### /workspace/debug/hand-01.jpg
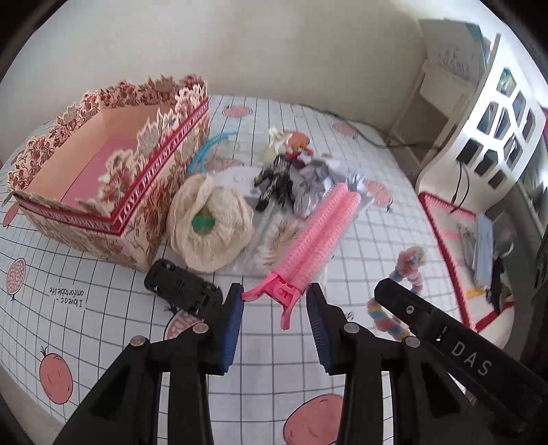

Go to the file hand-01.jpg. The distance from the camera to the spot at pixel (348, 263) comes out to 35.6 centimetres.
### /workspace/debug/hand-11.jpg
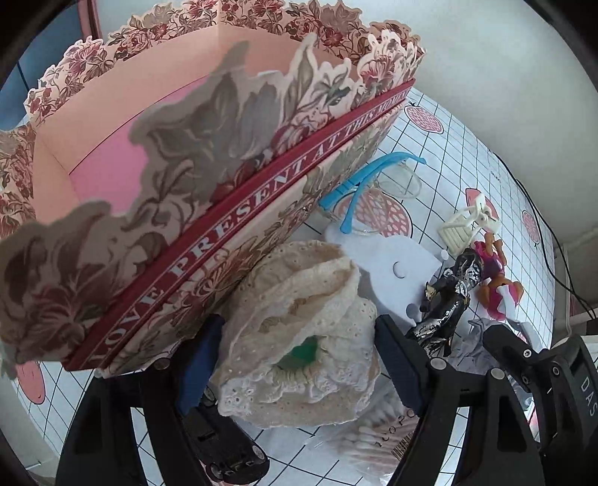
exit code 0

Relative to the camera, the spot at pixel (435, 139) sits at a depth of 23.4 centimetres.
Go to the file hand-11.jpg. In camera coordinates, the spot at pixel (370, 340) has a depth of 10.1 centimetres.
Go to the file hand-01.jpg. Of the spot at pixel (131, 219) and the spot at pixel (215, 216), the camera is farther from the spot at pixel (215, 216).
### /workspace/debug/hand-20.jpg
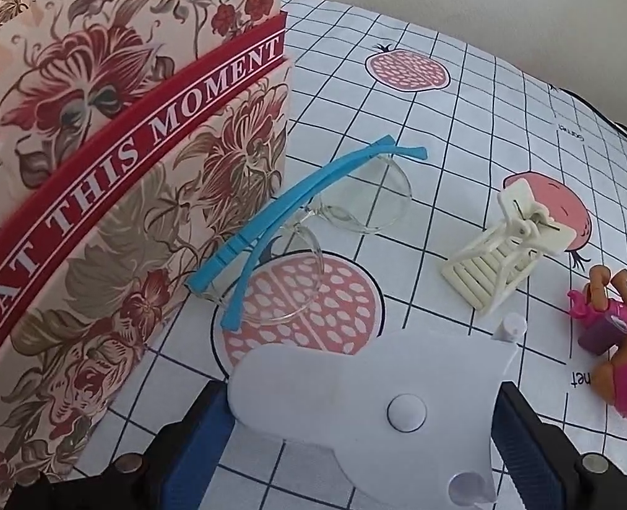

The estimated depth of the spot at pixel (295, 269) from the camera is 17.1 centimetres.
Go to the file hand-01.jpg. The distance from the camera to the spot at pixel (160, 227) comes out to 29.7 centimetres.
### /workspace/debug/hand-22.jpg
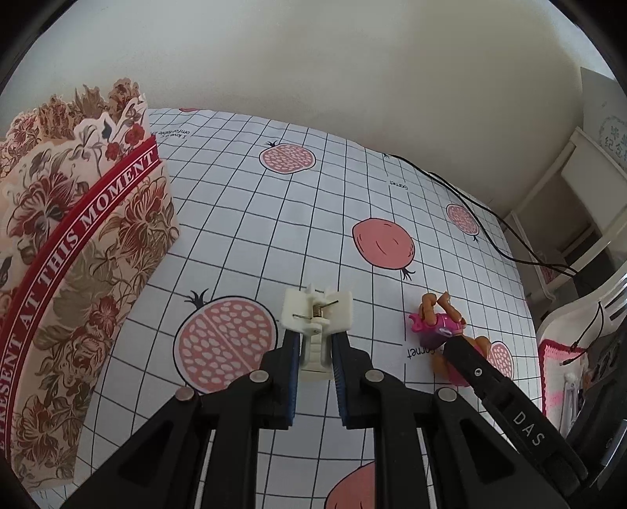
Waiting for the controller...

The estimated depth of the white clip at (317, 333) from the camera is 11.0 centimetres.
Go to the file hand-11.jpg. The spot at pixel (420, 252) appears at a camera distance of 16.3 centimetres.
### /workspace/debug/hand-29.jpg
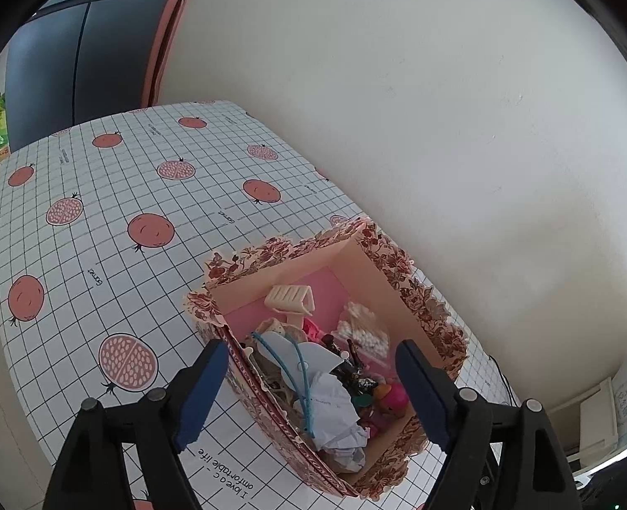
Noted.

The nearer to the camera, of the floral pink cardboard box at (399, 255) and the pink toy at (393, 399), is the pink toy.
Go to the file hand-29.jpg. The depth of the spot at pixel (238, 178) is 45.7 centimetres.
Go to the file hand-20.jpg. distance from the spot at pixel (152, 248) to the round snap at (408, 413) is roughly 9.6 centimetres
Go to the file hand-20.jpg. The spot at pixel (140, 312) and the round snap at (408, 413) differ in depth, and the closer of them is the round snap at (408, 413).
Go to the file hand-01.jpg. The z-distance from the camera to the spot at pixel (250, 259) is 32.8 centimetres.
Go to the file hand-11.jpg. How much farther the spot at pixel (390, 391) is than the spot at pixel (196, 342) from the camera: 4.1 centimetres.
